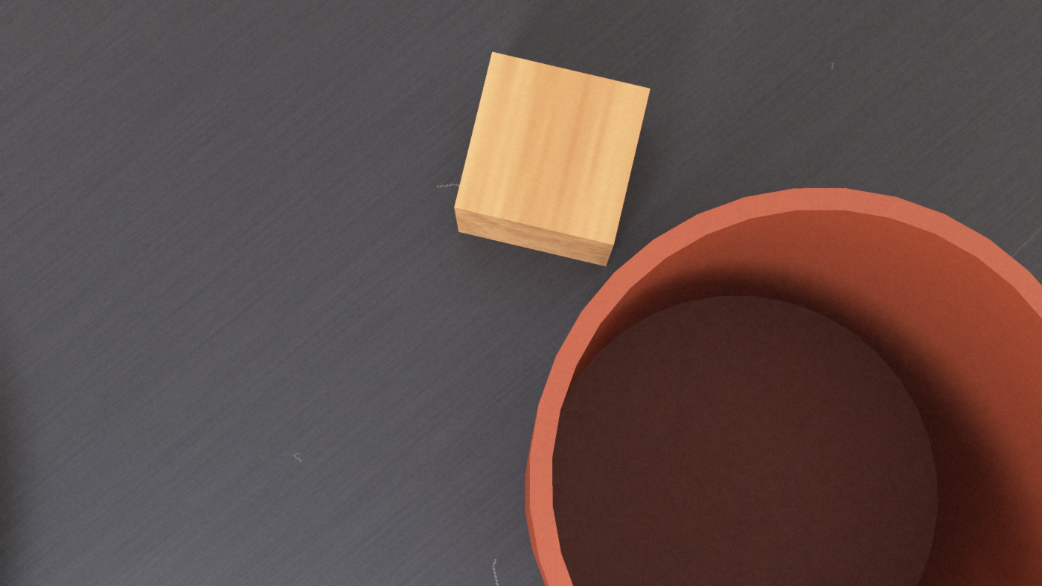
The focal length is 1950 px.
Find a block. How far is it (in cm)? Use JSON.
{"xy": [550, 158], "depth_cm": 34.1}
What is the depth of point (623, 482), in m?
0.359
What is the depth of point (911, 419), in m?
0.360
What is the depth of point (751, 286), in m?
0.349
